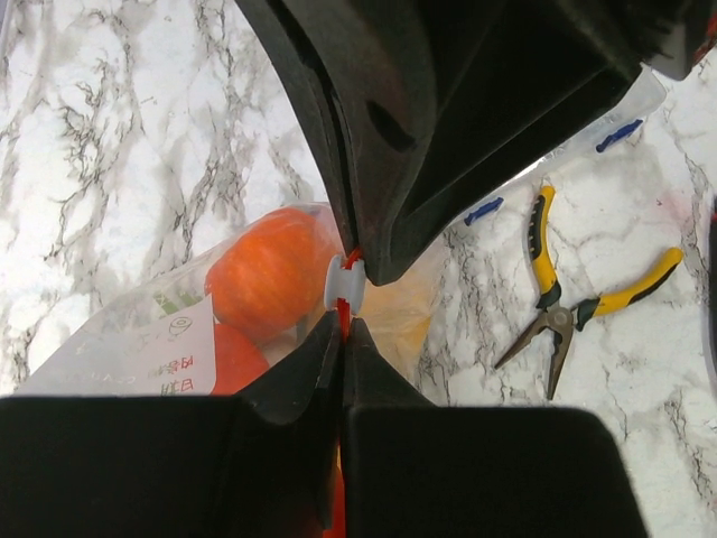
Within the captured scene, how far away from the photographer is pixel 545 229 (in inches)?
13.29

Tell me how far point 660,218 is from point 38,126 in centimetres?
55.5

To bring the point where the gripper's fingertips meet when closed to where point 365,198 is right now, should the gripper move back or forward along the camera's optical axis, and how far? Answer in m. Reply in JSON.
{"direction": "back", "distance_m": 0.060}

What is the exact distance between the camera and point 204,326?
0.621 ft

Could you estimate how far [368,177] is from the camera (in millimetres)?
80

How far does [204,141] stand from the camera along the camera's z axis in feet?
1.285

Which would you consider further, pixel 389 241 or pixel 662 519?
pixel 662 519

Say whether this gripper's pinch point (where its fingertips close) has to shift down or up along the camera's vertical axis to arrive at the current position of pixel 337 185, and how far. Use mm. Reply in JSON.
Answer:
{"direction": "up", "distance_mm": 38}

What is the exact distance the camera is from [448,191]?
0.110 m

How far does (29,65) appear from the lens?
0.425 metres

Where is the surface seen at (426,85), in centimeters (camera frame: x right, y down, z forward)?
(0.7, -2.2, 5.1)

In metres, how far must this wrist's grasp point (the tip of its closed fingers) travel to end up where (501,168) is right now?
0.074

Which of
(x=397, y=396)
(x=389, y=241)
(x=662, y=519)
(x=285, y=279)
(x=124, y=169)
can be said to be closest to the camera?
(x=397, y=396)

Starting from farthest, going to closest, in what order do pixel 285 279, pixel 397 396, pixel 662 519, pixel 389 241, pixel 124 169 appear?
pixel 124 169
pixel 662 519
pixel 285 279
pixel 389 241
pixel 397 396

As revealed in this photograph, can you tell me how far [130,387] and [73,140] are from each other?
0.341 meters

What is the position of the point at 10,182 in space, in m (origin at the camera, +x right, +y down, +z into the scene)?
(-0.325, -0.085, 0.402)

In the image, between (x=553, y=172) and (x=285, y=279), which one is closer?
(x=285, y=279)

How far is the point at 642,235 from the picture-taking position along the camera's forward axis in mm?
342

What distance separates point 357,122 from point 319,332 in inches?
2.71

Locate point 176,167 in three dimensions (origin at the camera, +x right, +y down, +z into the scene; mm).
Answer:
(-165, -95, 389)

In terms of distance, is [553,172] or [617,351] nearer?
[617,351]

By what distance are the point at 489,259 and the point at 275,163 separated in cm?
19.9

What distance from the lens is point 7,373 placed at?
36.7 centimetres

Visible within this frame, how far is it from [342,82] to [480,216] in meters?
0.276

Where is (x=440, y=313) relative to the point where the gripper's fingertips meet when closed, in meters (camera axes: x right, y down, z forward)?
(0.069, 0.012, 0.195)

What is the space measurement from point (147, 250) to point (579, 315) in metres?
0.354

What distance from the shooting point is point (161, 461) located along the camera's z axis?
31 millimetres
